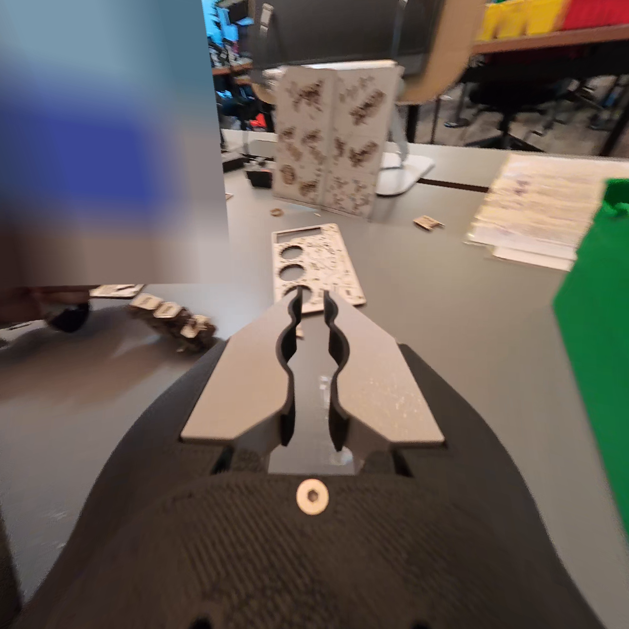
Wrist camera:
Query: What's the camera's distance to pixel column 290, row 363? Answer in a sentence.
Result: The depth at pixel column 290, row 363 is 9.1 inches.
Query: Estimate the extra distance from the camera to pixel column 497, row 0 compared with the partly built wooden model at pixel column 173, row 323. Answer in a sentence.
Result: Behind the partly built wooden model at pixel column 173, row 323, at a greater camera distance, sits pixel column 497, row 0, by 72.6 inches.
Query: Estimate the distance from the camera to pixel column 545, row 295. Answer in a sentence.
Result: The distance from the camera to pixel column 545, row 295 is 9.6 inches.
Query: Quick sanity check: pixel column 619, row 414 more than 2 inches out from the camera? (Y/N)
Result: Y.
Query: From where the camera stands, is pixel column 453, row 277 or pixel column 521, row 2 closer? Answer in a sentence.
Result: Looking at pixel column 453, row 277 and pixel column 521, row 2, the camera sits closer to pixel column 453, row 277.
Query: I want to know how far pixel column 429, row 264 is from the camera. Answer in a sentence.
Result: In this image, the depth of pixel column 429, row 264 is roughly 11.6 inches.
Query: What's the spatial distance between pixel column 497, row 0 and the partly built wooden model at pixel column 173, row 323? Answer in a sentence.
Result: The partly built wooden model at pixel column 173, row 323 lies at a distance from pixel column 497, row 0 of about 136.9 inches.
